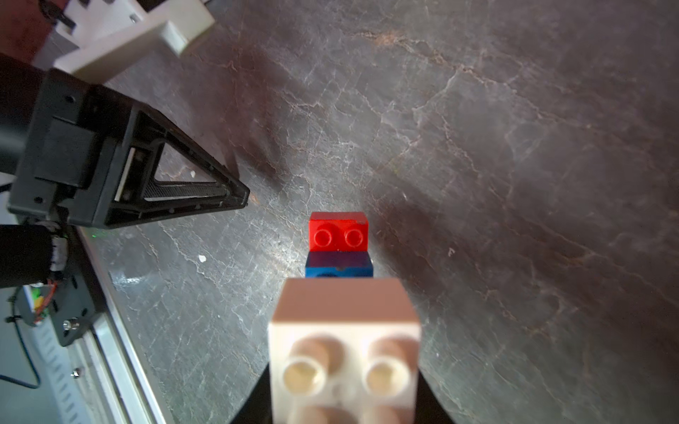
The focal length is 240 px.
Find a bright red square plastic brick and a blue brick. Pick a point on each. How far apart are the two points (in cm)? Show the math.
Bright red square plastic brick: at (338, 230), depth ~ 12.7 cm
Blue brick: at (326, 264), depth ~ 11.3 cm
Difference across the image ~ 1.5 cm
Depth difference = 12.7 - 11.3 = 1.4 cm
Total distance = sqrt(difference across the image**2 + depth difference**2) = sqrt(1.5**2 + 1.4**2) = 2.1 cm
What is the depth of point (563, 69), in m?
0.155
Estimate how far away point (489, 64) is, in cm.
16.8
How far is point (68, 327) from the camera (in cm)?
25.4
